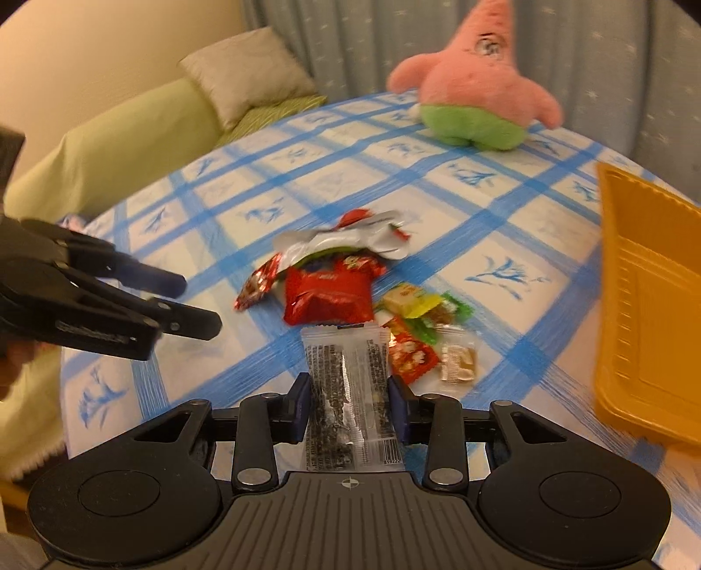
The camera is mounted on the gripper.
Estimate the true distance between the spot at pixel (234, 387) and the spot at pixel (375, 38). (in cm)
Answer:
I'd say 102.7 centimetres.
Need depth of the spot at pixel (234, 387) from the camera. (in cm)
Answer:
Around 20.7 centimetres.
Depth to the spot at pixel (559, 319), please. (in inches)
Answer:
The spot at pixel (559, 319) sits about 8.3 inches away.
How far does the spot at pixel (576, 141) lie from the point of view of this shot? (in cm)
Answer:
Somewhere near 44.6 centimetres.
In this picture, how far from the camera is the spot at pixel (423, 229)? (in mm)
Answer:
Looks like 297 millimetres.
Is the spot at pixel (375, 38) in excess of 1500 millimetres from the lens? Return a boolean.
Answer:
False
